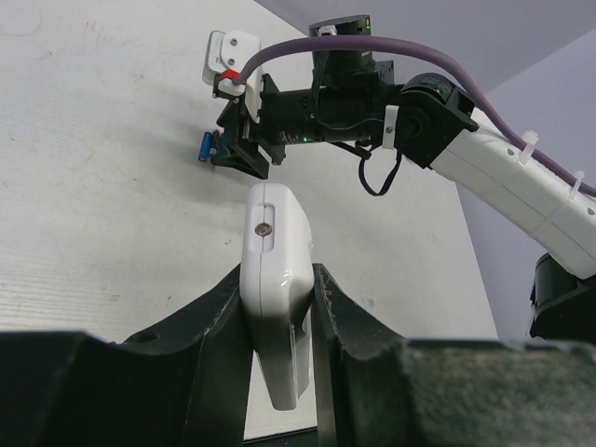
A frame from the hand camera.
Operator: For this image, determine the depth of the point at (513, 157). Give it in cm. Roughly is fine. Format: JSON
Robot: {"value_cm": 30}
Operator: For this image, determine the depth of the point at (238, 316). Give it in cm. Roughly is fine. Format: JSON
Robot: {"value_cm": 10}
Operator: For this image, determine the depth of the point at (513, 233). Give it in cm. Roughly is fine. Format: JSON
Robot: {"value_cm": 87}
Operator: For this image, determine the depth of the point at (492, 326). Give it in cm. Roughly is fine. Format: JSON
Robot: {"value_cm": 82}
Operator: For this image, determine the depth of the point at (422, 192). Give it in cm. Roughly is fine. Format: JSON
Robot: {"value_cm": 82}
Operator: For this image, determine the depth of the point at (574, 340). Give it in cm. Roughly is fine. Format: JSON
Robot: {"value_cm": 35}
